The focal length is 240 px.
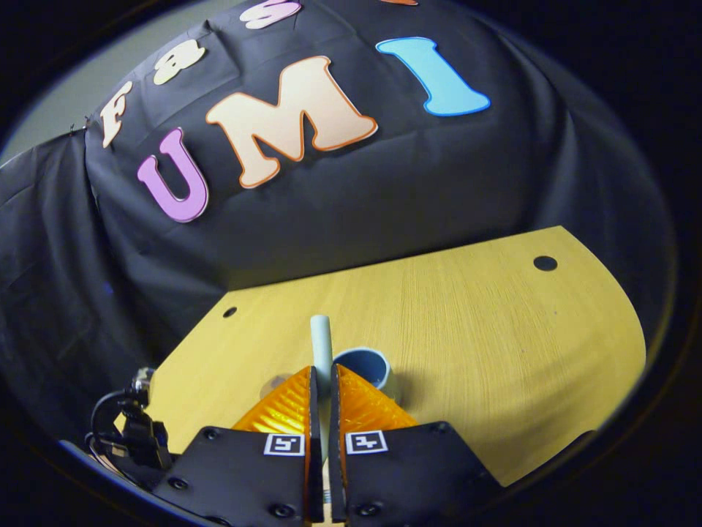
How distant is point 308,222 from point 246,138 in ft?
0.986

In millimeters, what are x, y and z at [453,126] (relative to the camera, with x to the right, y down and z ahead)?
(239, -344, 406)

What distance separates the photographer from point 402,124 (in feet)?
1.402

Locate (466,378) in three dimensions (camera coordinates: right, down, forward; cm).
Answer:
(15.7, 16.7, 24.8)

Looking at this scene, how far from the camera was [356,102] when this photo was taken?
410 millimetres

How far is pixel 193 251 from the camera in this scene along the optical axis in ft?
2.133

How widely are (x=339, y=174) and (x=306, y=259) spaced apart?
27.8cm

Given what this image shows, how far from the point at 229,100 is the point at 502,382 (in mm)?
819

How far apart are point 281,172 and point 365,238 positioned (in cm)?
28.2

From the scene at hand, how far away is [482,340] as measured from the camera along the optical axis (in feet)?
0.954

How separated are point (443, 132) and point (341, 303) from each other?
0.500 m

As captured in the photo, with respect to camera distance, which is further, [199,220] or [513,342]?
[199,220]

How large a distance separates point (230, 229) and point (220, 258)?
13.0 centimetres

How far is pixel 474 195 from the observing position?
1.585ft

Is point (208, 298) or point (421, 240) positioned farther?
point (208, 298)

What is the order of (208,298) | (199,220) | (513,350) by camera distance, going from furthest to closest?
(208,298) → (199,220) → (513,350)

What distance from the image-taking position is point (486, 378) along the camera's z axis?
0.760 feet

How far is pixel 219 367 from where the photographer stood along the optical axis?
0.420 m

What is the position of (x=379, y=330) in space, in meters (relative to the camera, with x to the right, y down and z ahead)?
(0.053, 0.133, 0.397)

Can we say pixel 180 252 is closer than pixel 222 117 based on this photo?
No

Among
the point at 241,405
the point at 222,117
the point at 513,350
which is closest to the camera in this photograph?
the point at 513,350

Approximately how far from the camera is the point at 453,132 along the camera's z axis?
1.356 feet

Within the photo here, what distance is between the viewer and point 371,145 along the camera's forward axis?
463mm
